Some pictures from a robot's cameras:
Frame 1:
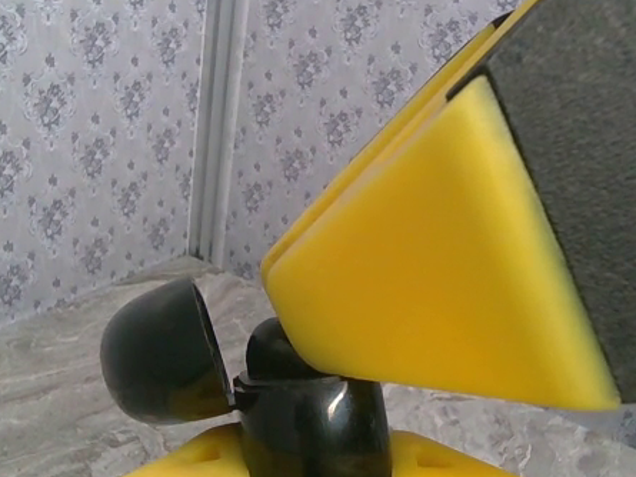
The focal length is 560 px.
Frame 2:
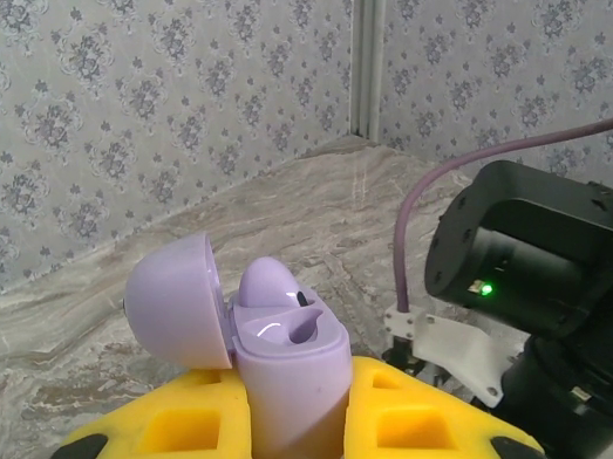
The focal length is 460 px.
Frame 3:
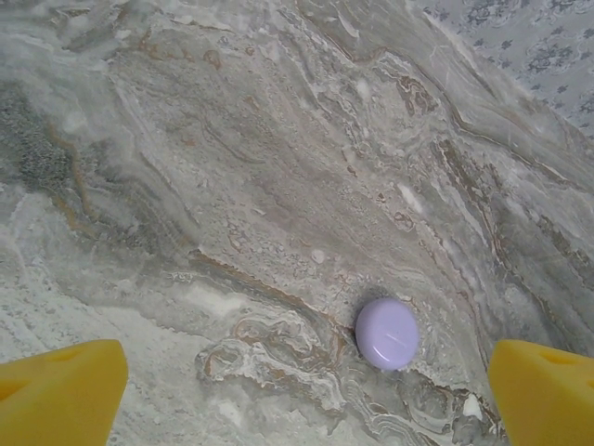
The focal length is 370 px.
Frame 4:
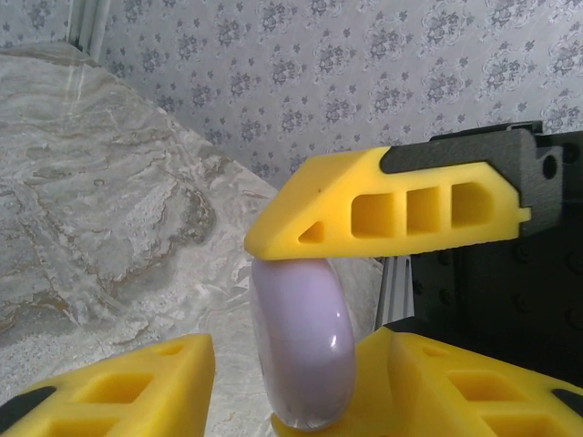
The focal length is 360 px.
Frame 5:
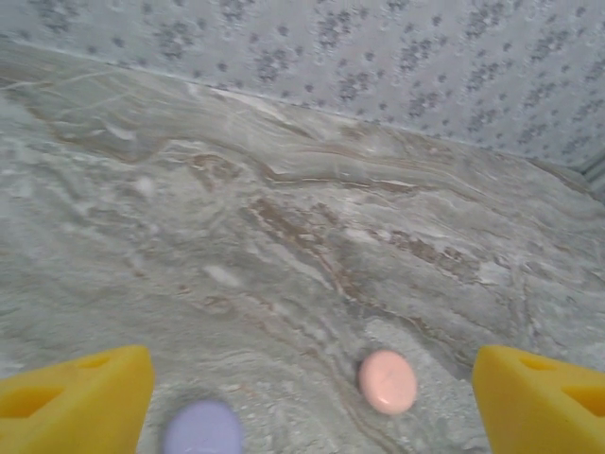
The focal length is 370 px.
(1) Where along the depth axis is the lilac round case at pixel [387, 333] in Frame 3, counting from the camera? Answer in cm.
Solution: around 25.4 centimetres
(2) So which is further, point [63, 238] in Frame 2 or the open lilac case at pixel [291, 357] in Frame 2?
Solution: point [63, 238] in Frame 2
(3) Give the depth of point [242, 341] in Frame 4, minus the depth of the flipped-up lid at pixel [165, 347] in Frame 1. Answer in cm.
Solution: 34.4 centimetres
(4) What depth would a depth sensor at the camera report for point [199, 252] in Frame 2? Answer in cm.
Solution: around 7.7 centimetres
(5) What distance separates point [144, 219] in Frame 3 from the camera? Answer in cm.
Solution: around 21.9 centimetres
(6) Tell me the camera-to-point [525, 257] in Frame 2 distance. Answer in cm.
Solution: around 19.8 centimetres
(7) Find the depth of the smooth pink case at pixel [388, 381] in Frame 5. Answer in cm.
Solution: around 29.4 centimetres
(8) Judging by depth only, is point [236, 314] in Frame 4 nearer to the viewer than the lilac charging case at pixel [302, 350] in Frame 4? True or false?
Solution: false
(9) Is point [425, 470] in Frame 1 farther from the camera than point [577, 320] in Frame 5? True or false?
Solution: false
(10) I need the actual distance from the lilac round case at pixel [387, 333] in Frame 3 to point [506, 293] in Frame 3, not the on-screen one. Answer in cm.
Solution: around 17.0 centimetres
